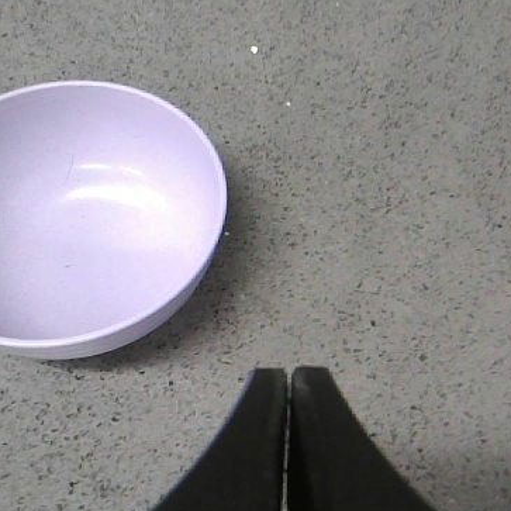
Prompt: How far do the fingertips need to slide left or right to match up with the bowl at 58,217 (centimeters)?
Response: left: 11.1 centimeters

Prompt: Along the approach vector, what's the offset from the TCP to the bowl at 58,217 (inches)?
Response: ~8.8 inches

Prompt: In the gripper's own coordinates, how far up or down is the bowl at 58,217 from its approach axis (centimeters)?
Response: down: 3.8 centimeters

